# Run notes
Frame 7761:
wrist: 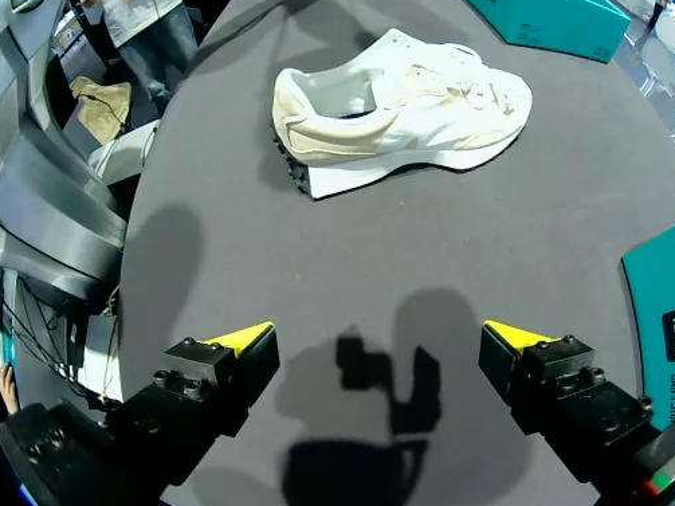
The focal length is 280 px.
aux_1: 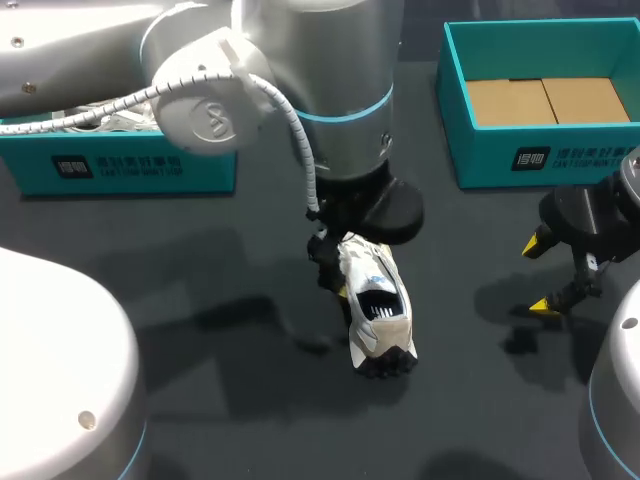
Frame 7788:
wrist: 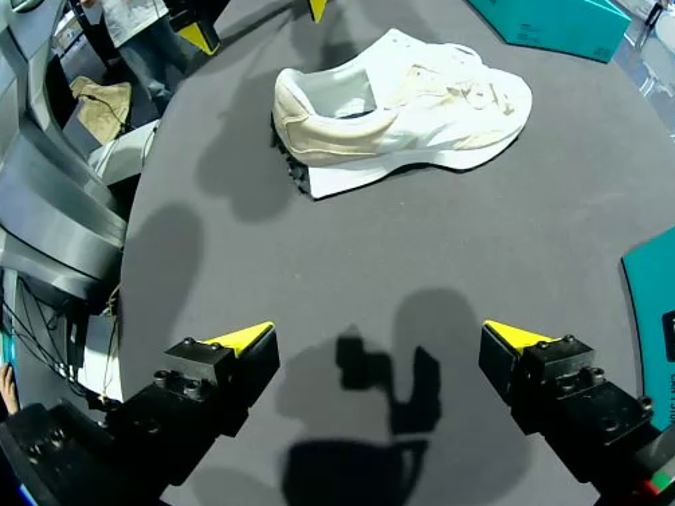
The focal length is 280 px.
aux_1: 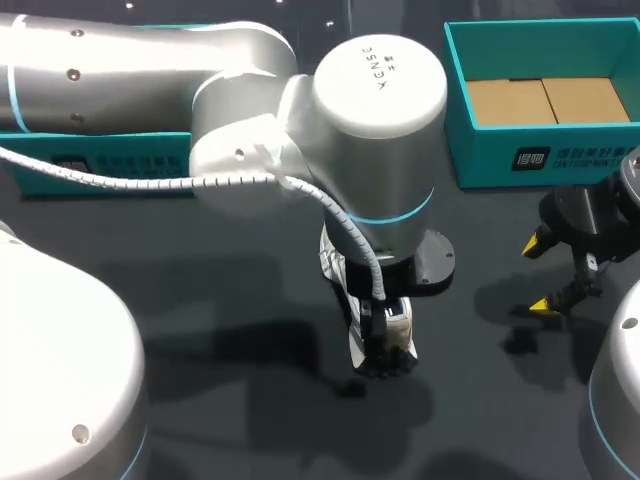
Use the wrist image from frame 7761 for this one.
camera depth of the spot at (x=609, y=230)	8.5 inches
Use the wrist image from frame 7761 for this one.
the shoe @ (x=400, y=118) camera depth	8.2 inches
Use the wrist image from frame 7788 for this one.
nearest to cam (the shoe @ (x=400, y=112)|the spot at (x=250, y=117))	The shoe @ (x=400, y=112)
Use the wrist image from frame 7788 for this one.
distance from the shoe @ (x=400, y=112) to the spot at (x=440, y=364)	8.4 inches
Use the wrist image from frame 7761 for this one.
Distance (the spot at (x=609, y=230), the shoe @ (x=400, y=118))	10.9 inches
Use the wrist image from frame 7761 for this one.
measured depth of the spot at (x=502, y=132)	9.1 inches
